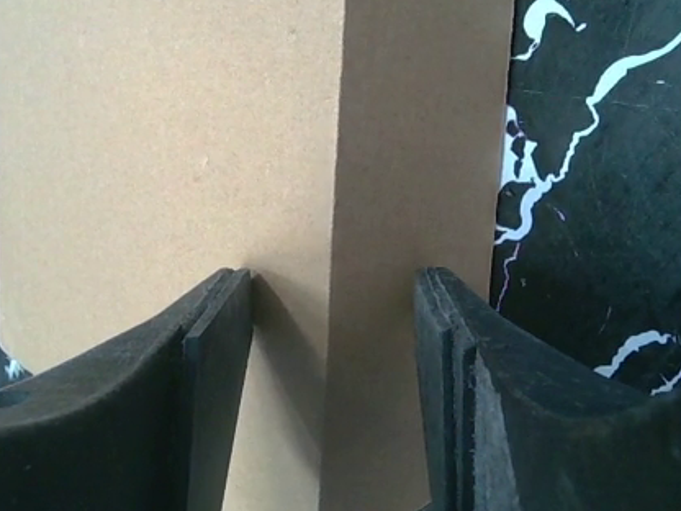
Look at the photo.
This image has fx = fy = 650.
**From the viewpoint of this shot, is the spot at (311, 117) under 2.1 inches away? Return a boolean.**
false

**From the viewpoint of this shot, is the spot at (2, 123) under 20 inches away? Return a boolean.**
true

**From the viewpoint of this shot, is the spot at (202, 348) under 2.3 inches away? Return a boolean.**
false

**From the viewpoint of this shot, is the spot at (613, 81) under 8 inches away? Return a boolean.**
true

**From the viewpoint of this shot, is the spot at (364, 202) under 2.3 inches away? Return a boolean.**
false

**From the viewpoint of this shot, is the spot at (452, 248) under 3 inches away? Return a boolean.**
false

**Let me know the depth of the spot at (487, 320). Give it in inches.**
4.1

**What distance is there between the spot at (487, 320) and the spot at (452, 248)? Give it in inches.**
2.3

